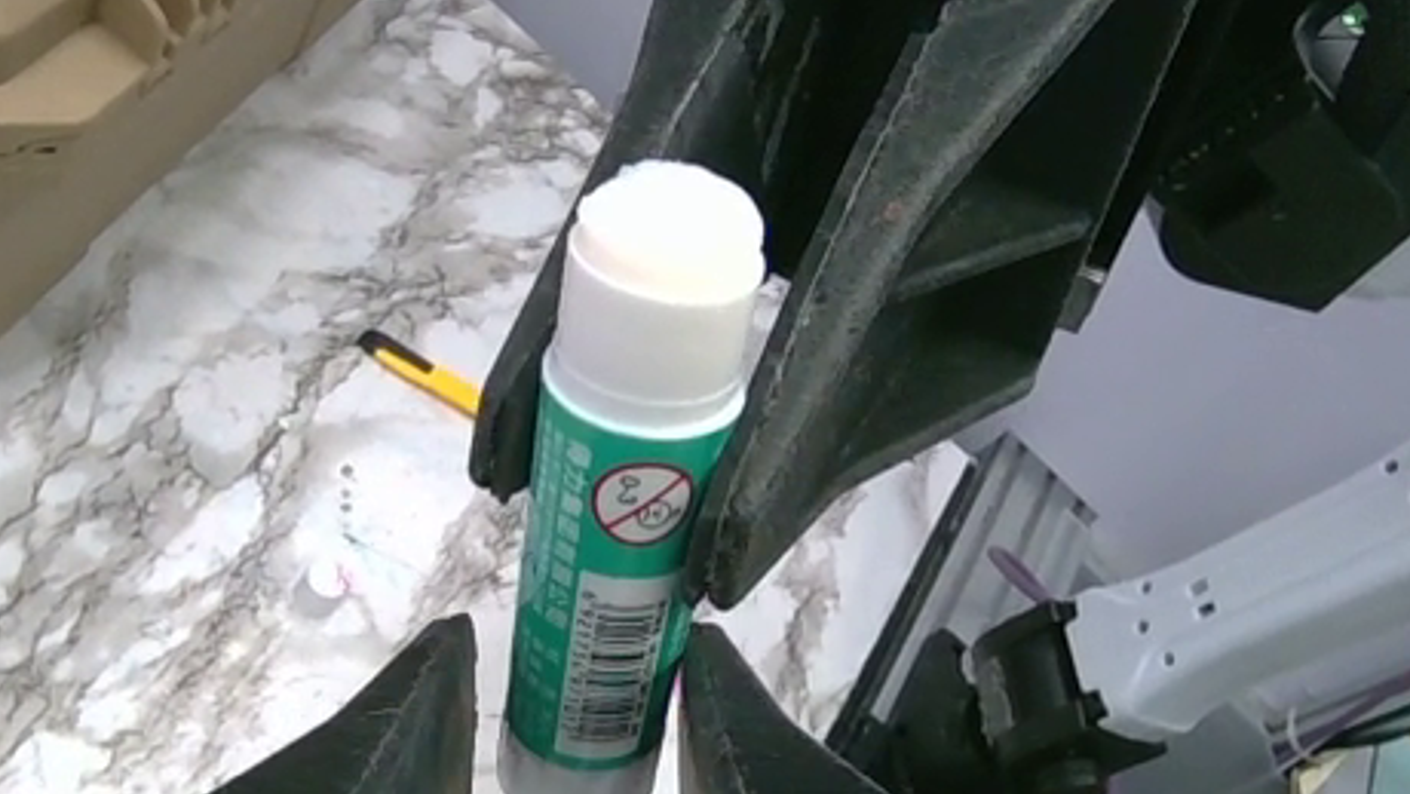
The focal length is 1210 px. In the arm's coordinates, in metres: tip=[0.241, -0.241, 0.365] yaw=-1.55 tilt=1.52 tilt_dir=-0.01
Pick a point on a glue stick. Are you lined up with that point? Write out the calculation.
Glue stick: at (642, 387)
Spot straight below the gripper: (575, 648)
Error right in the picture ≈ -0.018 m (measured parallel to the ground, though from here the point appears right of the landing spot)
Error up in the picture ≈ -0.004 m
Picture right, in the arm's axes = (cos(yaw), sin(yaw)) = (cos(-1.55), sin(-1.55)) = (0.021, -1.000)
Picture up, in the arm's axes = (-sin(yaw), cos(yaw)) = (1.000, 0.021)
Move = error right × picture right + error up × picture up = -0.018 × (0.021, -1.000) + (-0.004) × (1.000, 0.021) = (-0.004, 0.018) m
Goal = tip + move = (0.241, -0.241) + (-0.004, 0.018) = (0.237, -0.223) m
Length of the move = √((-0.004)² + 0.018²) = 0.018 m
Lined up (within 0.02 m)? 0.018 < 0.02, so yes
